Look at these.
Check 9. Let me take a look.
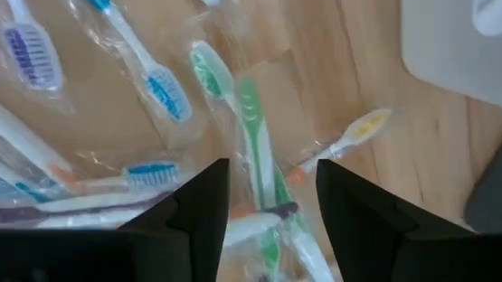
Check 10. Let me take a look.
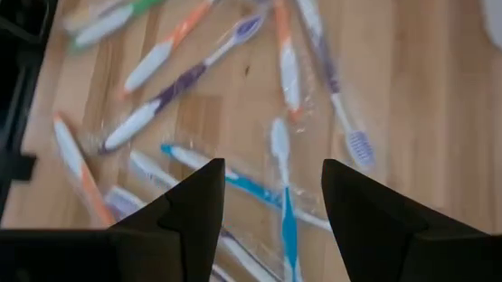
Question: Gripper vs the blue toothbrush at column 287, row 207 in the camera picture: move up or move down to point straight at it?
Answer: down

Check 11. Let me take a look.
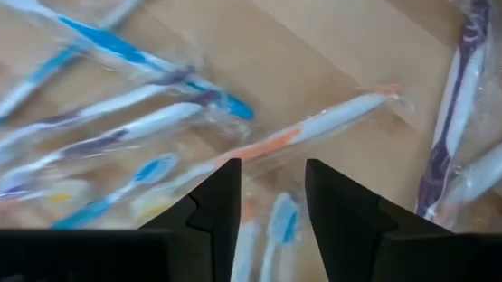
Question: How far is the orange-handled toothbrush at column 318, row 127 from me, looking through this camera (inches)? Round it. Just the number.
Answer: 7

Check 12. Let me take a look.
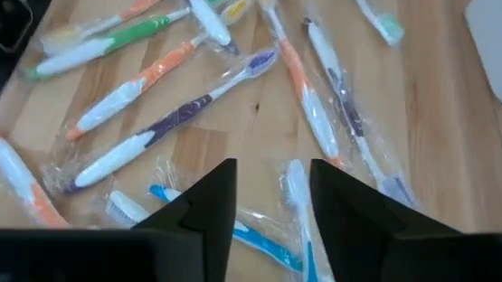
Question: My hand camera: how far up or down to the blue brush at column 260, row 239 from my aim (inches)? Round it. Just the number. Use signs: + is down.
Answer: 3

